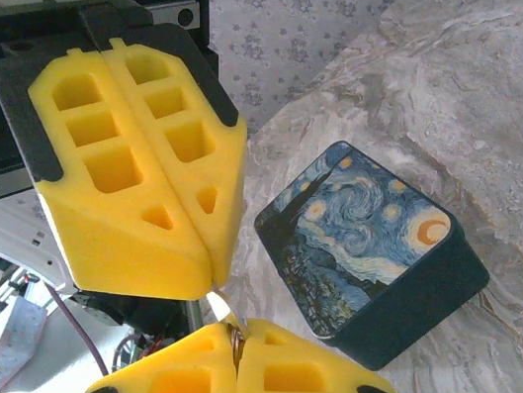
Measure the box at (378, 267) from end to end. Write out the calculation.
True span ≈ 18.2 cm
Opposite edges: (303, 172), (428, 331)
Apparent span = sqrt((428 - 303)^2 + (331 - 172)^2) = 202 px
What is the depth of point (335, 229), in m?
0.326
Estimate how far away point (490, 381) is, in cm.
25.5
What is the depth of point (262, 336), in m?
0.083
